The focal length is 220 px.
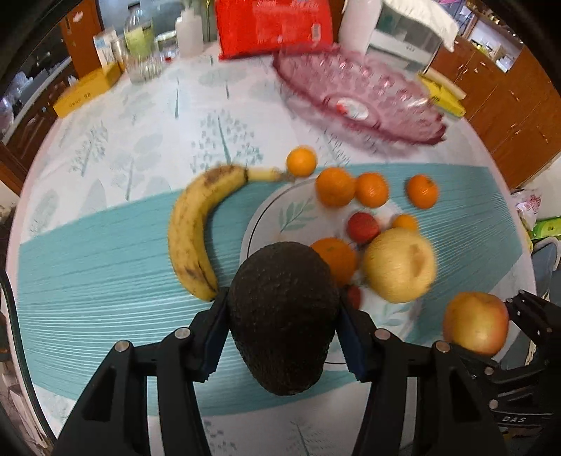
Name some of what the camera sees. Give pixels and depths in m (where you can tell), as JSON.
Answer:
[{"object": "yellow box", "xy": [87, 91]}, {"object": "pink glass dish", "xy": [357, 102]}, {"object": "red bag", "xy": [274, 25]}, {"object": "dark avocado", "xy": [284, 315], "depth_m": 0.083}, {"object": "banana", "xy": [191, 228], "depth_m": 0.169}, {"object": "glass jar", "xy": [140, 52]}]

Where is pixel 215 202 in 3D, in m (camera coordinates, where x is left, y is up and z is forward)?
(0.059, 0.033, 0.192)

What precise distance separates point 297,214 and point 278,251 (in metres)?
0.119

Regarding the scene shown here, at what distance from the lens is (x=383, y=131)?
0.180m

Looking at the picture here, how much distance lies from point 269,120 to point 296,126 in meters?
0.038

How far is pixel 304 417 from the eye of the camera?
14.6 centimetres

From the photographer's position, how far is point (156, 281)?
0.177m

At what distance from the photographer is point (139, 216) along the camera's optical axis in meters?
0.197

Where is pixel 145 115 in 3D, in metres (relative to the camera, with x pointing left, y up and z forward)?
(0.212, 0.194, 0.252)

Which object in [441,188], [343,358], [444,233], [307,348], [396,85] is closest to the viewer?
[307,348]

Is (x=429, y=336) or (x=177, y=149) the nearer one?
(x=429, y=336)

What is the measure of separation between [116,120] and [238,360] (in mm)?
400

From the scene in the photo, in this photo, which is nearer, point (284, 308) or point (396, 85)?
point (284, 308)

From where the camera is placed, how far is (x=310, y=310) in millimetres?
86

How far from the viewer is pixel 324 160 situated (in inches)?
9.63

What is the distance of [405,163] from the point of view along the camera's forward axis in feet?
0.868

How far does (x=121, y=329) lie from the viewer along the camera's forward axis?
155mm

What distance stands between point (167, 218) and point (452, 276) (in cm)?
34.6
